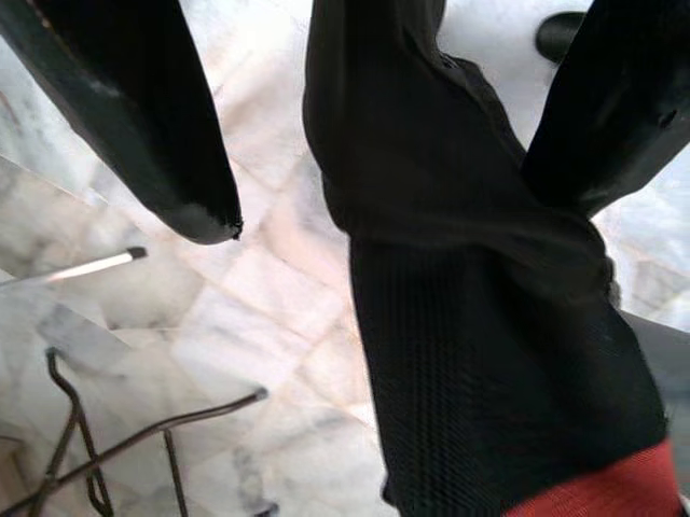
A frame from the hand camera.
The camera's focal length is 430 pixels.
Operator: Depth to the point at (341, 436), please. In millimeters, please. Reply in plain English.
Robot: In camera coordinates, the point at (341, 436) has a depth of 1049 mm.
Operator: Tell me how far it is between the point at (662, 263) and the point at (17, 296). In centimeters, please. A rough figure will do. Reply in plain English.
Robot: Measured point to point, the point at (662, 263) and the point at (17, 296) are 140 cm apart.
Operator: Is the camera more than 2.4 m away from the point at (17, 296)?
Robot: no
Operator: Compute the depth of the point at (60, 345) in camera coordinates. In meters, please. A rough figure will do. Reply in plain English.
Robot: The camera sees the point at (60, 345) at a depth of 1.10 m.
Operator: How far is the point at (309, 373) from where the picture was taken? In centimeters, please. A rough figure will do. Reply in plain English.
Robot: Seen from the camera, the point at (309, 373) lies at a depth of 99 cm.
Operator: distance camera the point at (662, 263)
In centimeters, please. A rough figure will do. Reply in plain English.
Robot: The point at (662, 263) lies at roughly 73 cm from the camera.
